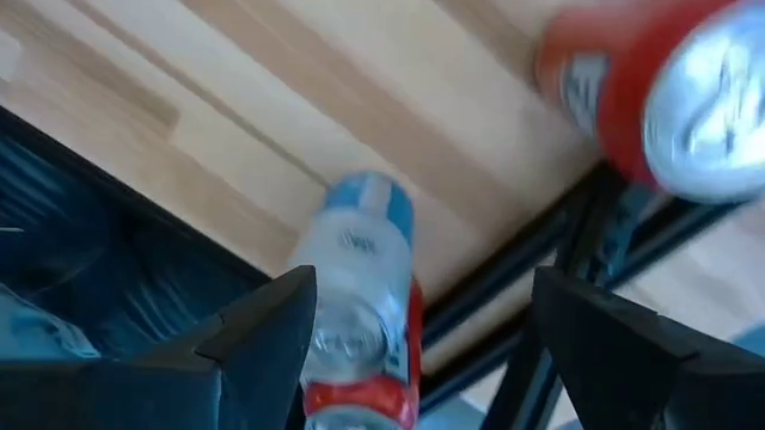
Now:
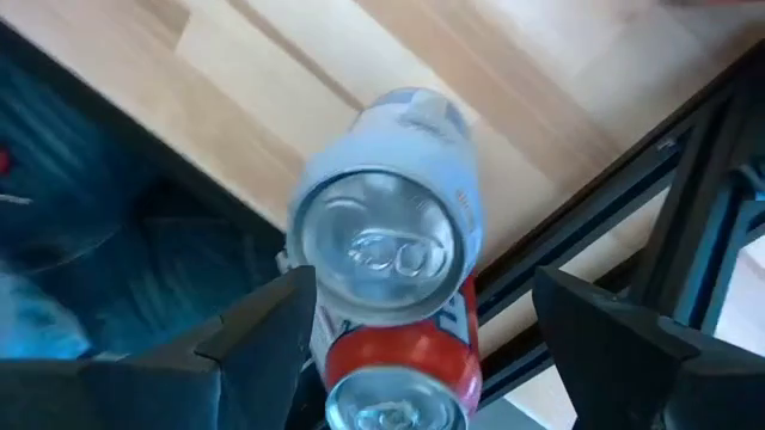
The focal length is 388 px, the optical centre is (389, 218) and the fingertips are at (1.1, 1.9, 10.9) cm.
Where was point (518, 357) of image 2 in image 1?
[467, 367]
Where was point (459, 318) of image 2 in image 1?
[401, 361]
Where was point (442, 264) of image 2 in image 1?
[375, 342]
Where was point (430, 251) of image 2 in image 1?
[365, 334]
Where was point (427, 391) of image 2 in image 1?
[375, 419]
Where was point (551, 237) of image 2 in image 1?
[482, 281]
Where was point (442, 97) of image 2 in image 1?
[387, 179]
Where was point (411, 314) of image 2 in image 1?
[356, 373]
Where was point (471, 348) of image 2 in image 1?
[411, 381]
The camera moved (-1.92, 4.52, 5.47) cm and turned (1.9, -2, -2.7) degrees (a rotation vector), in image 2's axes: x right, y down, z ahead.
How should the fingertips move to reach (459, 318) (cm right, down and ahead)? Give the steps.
Same point in image 1: (401, 361)
Lens distortion: small
With the camera's turn undone = (401, 361) rotated by (-1.9, 2, 2.7) degrees = (408, 377)
Parallax in y = 377 - 318 = 59 px
Pixels from centre = 377 - 218 = 159 px
Depth = (focal length × move down - pixels from centre × move ahead) / parallax = (388 × 4.52 - 159 × 5.47) / 59 = (1753.76 - 869.73) / 59 = 884.03 / 59 = 15.0 cm
Right of the camera = (x - centre x) × depth / focal length = (459 - 389) × 15.0 / 388 = 2.7 cm
Down from the camera = (y - centre y) × depth / focal length = (318 - 218) × 15.0 / 388 = 3.9 cm
Offset = (right, down, depth) - fingertips = (2.7, 3.9, 15.0) - (1.1, 1.9, 10.9) = (1.6, 2.0, 4.1) cm
Would the fingertips close on that exact spot? no
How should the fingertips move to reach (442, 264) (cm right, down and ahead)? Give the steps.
Same point in image 1: (375, 342)
Lens distortion: small
With the camera's turn undone = (375, 342) rotated by (-1.9, 2, 2.7) degrees = (382, 356)
Parallax in y = 356 - 264 = 92 px
Pixels from centre = 356 - 218 = 138 px
Depth = (focal length × move down - pixels from centre × move ahead) / parallax = (388 × 4.52 - 138 × 5.47) / 92 = (1753.76 - 754.86) / 92 = 998.9 / 92 = 10.9 cm
Right of the camera = (x - centre x) × depth / focal length = (442 - 389) × 10.9 / 388 = 1.5 cm
Down from the camera = (y - centre y) × depth / focal length = (264 - 218) × 10.9 / 388 = 1.3 cm
Offset = (right, down, depth) - fingertips = (1.5, 1.3, 10.9) - (1.1, 1.9, 10.9) = (0.4, -0.6, 0.0) cm
Would the fingertips close on that exact spot? yes
